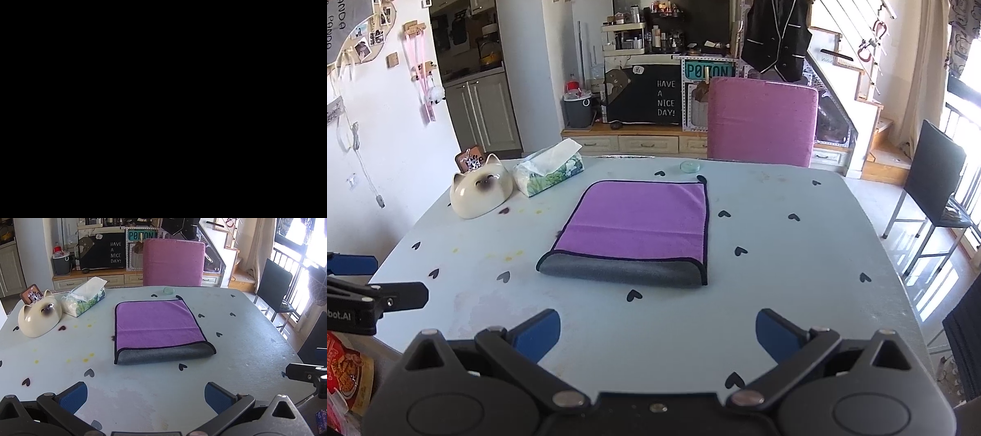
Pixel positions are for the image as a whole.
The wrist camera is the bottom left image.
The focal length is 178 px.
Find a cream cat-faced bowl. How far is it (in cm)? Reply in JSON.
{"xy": [39, 318], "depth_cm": 50.8}
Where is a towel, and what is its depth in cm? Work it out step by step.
Location: (160, 331)
Edge pixels: (114, 334), (199, 326)
Span in the image = sqrt((199 - 114)^2 + (334 - 326)^2) = 85 px
Actual span: about 29.7 cm
Distance from the camera = focal length * actual span / span in the image = 178 * 29.7 / 85 = 62.2 cm
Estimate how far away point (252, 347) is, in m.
0.551
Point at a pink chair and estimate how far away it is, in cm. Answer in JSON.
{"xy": [173, 262], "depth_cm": 191.6}
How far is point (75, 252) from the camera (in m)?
2.059
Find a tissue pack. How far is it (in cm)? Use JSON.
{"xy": [84, 301], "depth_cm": 60.8}
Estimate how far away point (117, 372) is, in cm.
45.9
